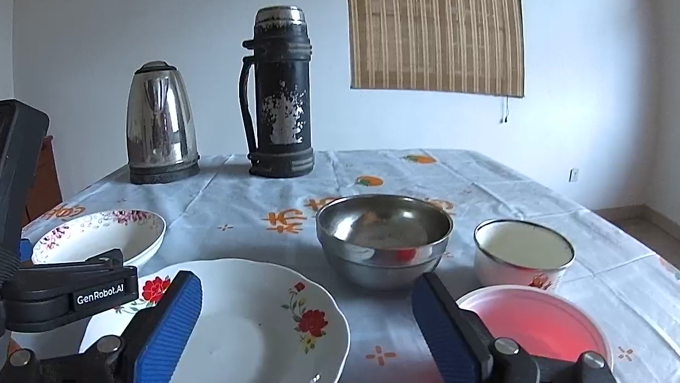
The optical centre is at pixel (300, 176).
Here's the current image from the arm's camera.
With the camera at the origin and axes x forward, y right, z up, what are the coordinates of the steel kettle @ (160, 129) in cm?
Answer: (63.7, -29.6, 11.6)
